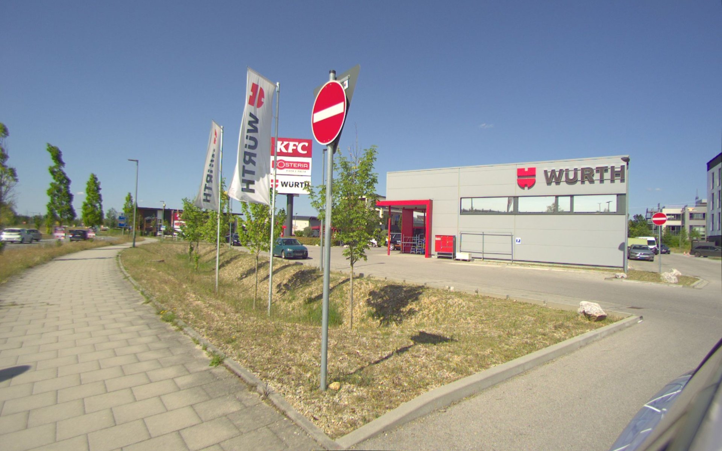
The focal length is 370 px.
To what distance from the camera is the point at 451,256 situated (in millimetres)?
28020

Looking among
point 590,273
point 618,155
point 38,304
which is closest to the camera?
point 38,304

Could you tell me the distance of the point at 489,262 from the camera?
955 inches

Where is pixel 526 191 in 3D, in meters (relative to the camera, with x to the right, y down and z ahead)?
(11.50, -1.95, 25.22)

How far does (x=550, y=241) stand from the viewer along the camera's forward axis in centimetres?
2430

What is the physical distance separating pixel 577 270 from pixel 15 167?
27.2 m

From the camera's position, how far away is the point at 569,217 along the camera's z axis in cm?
2373

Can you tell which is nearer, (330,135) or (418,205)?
(330,135)

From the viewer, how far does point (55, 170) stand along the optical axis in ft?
87.3

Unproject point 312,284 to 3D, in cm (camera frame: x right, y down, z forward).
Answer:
(-195, 272, 1666)

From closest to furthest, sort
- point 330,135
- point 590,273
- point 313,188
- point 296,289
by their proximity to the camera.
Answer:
1. point 330,135
2. point 313,188
3. point 296,289
4. point 590,273

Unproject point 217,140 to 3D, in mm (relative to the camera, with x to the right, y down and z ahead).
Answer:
(-6700, -3757, 17995)

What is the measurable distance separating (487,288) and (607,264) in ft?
46.8

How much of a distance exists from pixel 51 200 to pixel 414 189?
26276 mm

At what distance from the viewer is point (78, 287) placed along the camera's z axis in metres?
9.01

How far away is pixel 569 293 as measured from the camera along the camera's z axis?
12614 millimetres

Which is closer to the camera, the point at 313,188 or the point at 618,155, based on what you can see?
the point at 313,188

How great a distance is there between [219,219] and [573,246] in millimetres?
21672

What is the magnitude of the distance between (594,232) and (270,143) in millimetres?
59625

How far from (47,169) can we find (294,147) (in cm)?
4821

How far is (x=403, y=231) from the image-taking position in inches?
1385

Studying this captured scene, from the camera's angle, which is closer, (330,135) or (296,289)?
(330,135)

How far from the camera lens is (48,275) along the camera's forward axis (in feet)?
37.3
